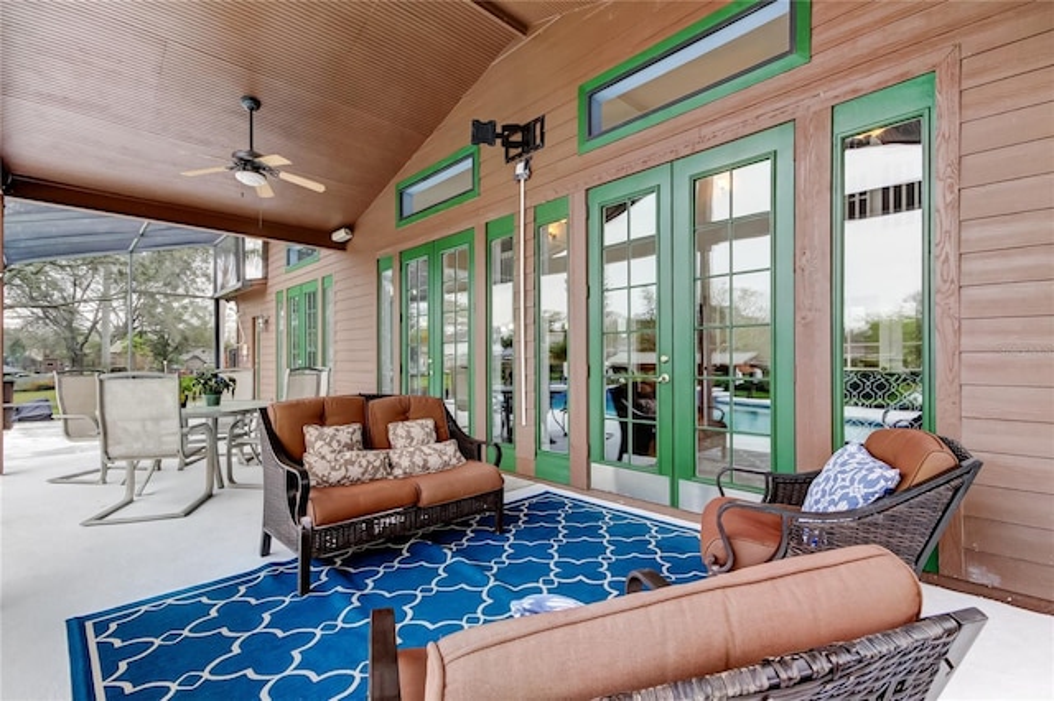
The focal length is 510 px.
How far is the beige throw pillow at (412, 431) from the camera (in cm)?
342.2
